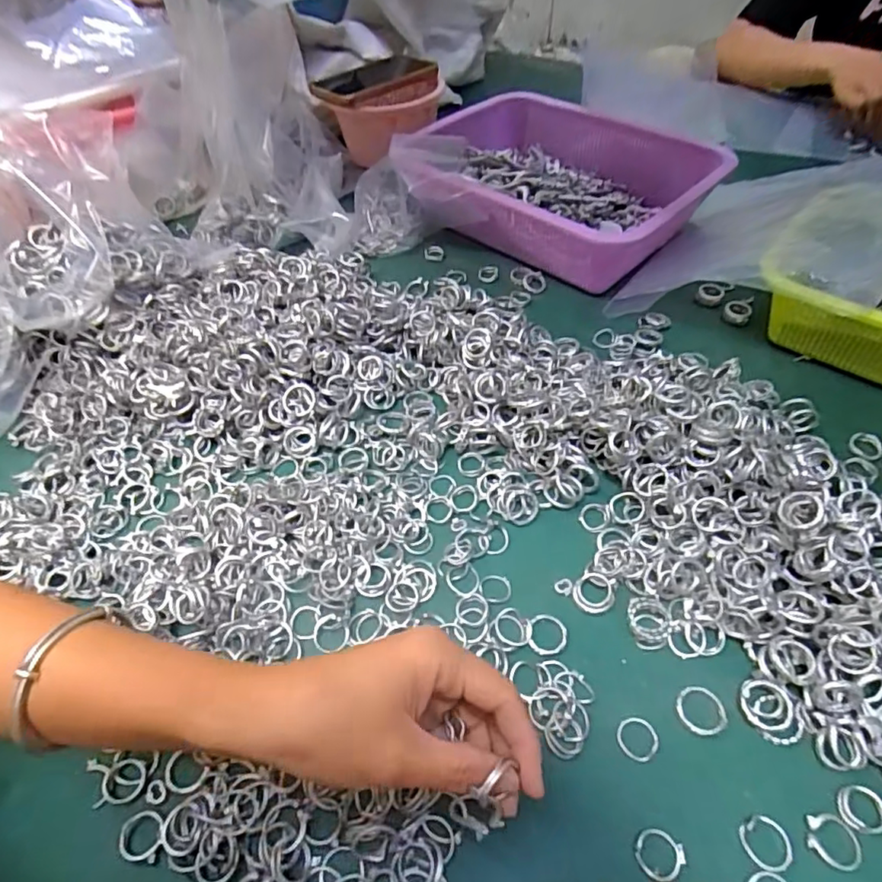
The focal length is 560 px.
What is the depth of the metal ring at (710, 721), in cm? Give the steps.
Edges: (675, 711), (726, 711)
Actual size ≈ 2.7 cm
Apparent size = 726 − 675 = 51 px
Distance from the camera = focal length × actual size / apparent size = 560 × 2.7 / 51 = 29.6 cm
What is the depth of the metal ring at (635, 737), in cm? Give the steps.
Edges: (638, 717), (638, 763)
Actual size ≈ 2.4 cm
Apparent size = 763 − 717 = 46 px
Distance from the camera = focal length × actual size / apparent size = 560 × 2.4 / 46 = 29.2 cm
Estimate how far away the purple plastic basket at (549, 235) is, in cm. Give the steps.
Edges: (394, 139), (684, 224)
Actual size ≈ 31.7 cm
Apparent size = √((684 − 394)² + (224 − 139)²) = 302 px
Distance from the camera = focal length × actual size / apparent size = 560 × 31.7 / 302 = 58.8 cm
